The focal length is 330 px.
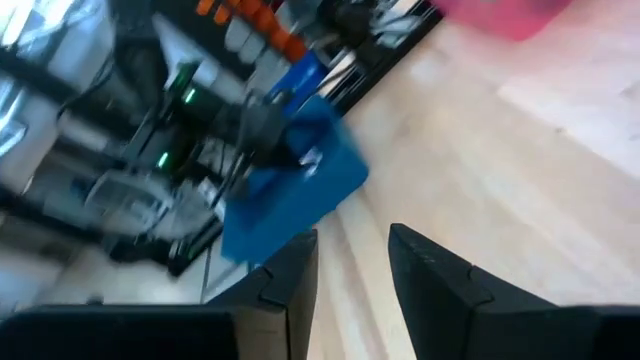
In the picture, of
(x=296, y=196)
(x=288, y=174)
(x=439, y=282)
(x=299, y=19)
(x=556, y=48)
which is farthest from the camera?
(x=288, y=174)

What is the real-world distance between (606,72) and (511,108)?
76 mm

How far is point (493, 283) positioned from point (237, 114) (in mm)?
390

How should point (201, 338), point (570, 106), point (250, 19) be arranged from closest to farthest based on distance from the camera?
point (201, 338)
point (570, 106)
point (250, 19)

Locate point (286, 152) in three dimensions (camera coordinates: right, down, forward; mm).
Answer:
(-50, -44, 471)

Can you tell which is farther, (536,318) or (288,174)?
(288,174)

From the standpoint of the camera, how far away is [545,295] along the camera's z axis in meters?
0.229

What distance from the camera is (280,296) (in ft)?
0.200

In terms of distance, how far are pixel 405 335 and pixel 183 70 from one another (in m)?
0.380

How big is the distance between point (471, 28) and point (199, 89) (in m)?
0.370

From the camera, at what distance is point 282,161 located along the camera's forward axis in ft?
1.533

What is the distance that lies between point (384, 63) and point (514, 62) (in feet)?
0.714

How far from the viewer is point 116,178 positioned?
314.8 cm

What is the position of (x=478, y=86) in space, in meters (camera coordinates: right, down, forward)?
(0.184, -0.113, 0.378)

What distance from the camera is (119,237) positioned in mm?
665

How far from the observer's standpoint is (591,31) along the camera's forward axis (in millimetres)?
309

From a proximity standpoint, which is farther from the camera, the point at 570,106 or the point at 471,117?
the point at 471,117

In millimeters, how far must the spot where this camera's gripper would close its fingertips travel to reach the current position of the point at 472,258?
216

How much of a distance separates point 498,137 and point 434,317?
303 millimetres

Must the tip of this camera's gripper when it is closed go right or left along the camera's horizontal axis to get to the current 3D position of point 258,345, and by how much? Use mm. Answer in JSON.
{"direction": "left", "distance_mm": 19}

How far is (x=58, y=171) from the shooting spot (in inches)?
161.42

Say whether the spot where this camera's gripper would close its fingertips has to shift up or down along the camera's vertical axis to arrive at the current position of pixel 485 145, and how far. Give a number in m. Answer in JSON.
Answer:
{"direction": "up", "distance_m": 0.057}

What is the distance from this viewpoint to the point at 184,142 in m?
0.396

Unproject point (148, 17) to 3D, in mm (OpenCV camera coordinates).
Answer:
(-194, -186, 362)

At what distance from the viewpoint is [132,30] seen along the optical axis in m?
0.352

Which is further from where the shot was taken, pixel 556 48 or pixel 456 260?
pixel 556 48

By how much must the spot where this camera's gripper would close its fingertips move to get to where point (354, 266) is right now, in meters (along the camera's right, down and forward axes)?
(0.028, 0.079, 0.268)
